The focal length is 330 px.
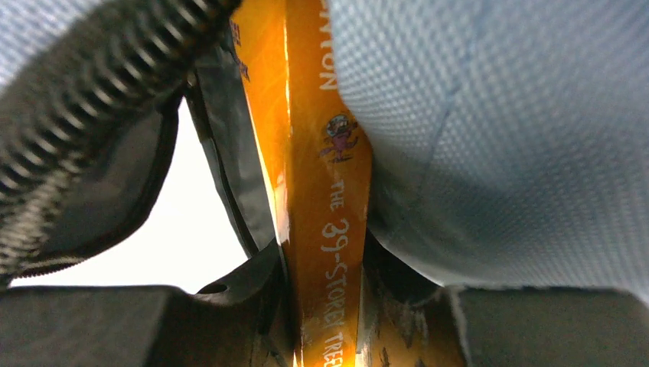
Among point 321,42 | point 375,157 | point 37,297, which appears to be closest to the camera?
point 37,297

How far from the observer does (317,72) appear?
69 millimetres

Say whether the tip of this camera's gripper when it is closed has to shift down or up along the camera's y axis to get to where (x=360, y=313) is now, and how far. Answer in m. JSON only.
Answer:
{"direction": "down", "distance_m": 0.020}

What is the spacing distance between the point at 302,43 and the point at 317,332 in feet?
0.287

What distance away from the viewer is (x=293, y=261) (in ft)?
0.304

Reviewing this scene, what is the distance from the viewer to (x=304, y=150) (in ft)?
0.251

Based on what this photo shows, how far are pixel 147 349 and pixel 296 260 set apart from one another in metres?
0.062

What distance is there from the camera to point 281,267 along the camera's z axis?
98 millimetres

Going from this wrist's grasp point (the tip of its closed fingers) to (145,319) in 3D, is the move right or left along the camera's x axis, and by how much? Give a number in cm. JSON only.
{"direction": "left", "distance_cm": 1.7}

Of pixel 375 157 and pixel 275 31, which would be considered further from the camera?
pixel 375 157

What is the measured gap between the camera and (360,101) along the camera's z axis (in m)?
0.070

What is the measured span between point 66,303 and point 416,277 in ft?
0.234

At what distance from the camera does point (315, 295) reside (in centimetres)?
10.0

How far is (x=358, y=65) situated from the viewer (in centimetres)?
6.4

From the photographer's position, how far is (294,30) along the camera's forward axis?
64 millimetres

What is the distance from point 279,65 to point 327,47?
1.1 centimetres

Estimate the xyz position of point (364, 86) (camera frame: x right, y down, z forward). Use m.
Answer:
(0.007, -0.020, 0.067)

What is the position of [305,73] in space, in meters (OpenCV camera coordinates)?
(-0.005, -0.024, 0.069)

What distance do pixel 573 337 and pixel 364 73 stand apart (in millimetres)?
52

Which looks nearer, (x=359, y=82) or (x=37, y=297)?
(x=37, y=297)

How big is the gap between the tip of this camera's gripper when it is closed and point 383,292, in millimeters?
79

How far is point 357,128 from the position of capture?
78 mm

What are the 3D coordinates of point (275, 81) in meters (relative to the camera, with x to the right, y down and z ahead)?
(-0.012, -0.024, 0.073)

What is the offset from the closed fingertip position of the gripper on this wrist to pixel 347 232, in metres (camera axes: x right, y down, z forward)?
(0.006, -0.005, -0.056)

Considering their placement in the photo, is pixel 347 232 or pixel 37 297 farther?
pixel 347 232

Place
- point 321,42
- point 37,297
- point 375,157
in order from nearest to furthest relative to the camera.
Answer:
point 37,297 → point 321,42 → point 375,157

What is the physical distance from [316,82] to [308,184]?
0.080 ft
